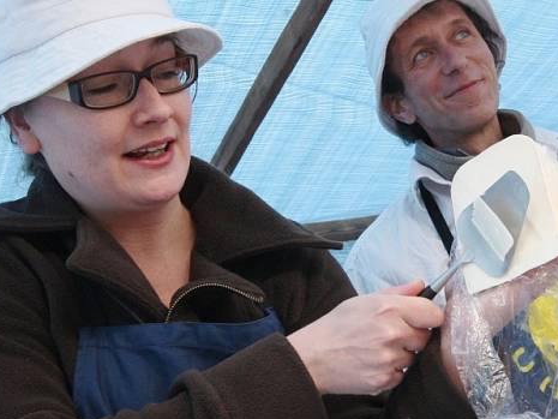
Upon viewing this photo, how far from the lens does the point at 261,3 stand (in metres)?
2.85

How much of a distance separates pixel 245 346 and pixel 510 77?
2.21 m

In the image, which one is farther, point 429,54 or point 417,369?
point 429,54

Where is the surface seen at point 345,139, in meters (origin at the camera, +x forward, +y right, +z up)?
(3.30, 0.19, 0.20)

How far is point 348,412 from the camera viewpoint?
1486mm

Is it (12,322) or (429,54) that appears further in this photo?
(429,54)

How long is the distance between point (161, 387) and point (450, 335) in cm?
36

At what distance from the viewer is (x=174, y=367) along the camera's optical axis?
54.9 inches

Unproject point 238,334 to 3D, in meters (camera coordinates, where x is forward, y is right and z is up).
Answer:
(1.45, -0.05, -0.16)

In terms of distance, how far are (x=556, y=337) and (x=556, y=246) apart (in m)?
0.13

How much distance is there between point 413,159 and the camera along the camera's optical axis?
2.56m

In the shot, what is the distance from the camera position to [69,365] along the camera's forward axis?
1.36 m

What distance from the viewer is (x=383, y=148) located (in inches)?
134

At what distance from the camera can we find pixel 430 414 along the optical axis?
132 cm

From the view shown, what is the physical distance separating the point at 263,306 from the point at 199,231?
0.45ft

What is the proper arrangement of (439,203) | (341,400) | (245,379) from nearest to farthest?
(245,379) < (341,400) < (439,203)

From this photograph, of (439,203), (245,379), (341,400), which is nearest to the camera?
(245,379)

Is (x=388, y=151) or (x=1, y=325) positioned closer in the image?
(x=1, y=325)

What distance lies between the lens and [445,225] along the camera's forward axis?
237 cm

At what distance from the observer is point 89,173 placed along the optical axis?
4.72 feet

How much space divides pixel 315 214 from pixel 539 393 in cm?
224

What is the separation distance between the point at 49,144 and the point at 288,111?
1.72 meters

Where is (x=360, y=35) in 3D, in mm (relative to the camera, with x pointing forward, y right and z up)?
(3066, 217, 461)
